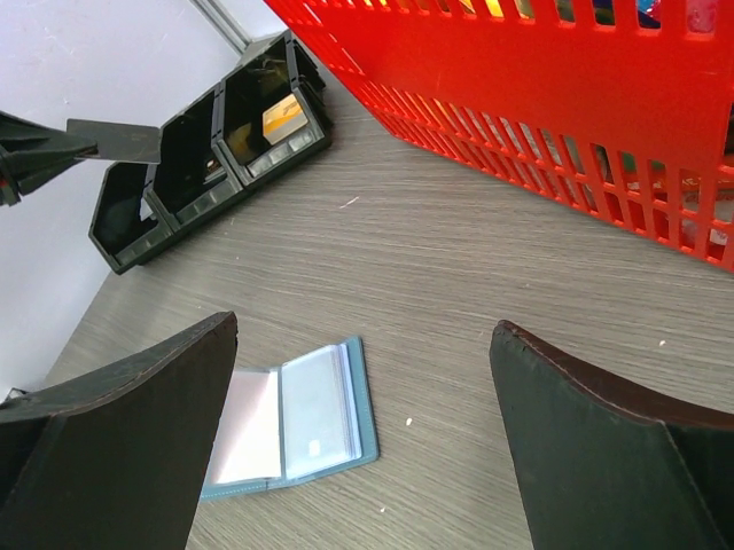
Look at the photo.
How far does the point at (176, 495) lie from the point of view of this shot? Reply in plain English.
The point at (176, 495) sits about 0.105 m away.

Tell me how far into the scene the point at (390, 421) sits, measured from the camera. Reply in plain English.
0.336 m from the camera.

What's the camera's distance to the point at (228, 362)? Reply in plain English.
Roughly 0.144 m.

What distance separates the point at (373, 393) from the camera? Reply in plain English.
Approximately 0.354 m.

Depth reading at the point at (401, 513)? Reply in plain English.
That's 0.300 m.

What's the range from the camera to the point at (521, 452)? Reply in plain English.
Somewhere near 0.119 m.

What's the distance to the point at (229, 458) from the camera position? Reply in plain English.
It's 0.357 m away.

